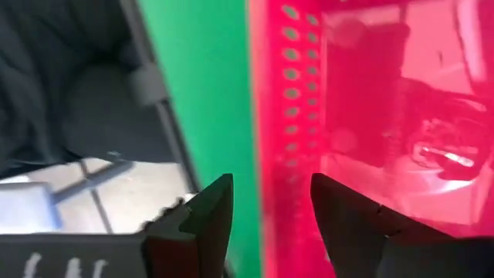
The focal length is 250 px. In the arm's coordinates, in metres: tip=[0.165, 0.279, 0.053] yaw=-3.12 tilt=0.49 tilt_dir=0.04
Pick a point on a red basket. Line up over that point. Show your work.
Red basket: pixel (363, 116)
Spot straight below the gripper: (273, 180)
Error right in the image ~ 0.029 m
Error up in the image ~ 0.021 m
Image right, in the arm's axes = (cos(yaw), sin(yaw)) = (cos(-3.12), sin(-3.12)) = (-1.000, -0.022)
Image up, in the arm's axes = (-sin(yaw), cos(yaw)) = (0.022, -1.000)
Move = error right * image right + error up * image up = 0.029 * (-1.000, -0.022) + 0.021 * (0.022, -1.000) = (-0.029, -0.022) m
Target = tip + move = (0.165, 0.279) + (-0.029, -0.022) = (0.136, 0.257) m
Distance to move = sqrt((-0.029)**2 + (-0.022)**2) = 0.036 m
Lined up before moving (within 0.02 m)? 0.036 >= 0.02, so no
